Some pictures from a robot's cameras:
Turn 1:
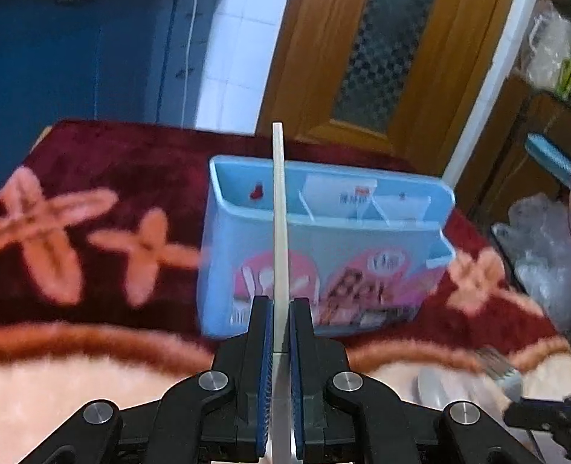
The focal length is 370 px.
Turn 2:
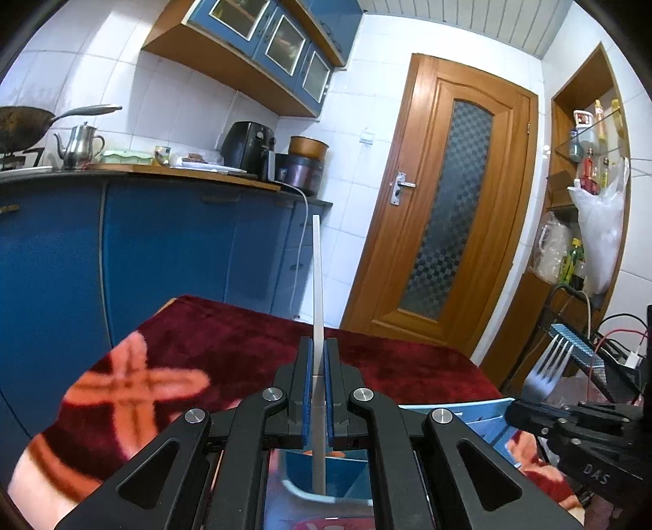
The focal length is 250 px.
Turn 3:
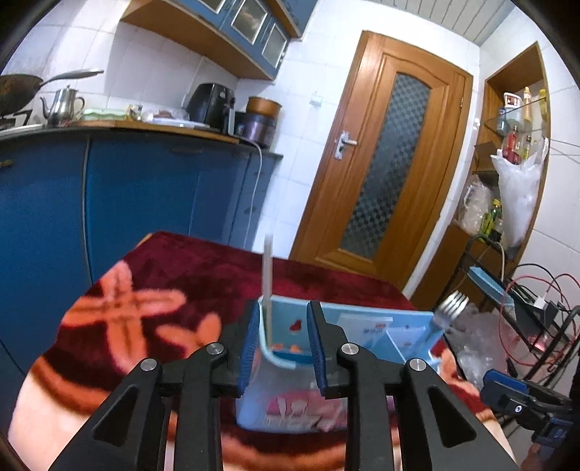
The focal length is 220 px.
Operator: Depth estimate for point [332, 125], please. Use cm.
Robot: 123.2
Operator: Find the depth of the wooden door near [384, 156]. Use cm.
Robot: 118.0
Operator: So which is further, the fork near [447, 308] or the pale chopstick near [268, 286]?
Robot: fork
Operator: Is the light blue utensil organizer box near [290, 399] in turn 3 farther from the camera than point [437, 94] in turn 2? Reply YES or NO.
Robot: NO
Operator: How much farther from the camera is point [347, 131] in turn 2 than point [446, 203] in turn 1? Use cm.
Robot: 102.7
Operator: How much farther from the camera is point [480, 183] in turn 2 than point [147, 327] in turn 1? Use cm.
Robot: 84.5
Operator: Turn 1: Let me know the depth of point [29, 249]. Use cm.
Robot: 24.7
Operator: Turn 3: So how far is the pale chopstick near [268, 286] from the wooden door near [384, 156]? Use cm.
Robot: 133.4
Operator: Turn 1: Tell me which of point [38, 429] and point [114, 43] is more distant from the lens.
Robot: point [114, 43]
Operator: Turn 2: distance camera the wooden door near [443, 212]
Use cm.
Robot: 118.2
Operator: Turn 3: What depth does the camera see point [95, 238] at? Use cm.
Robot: 43.7
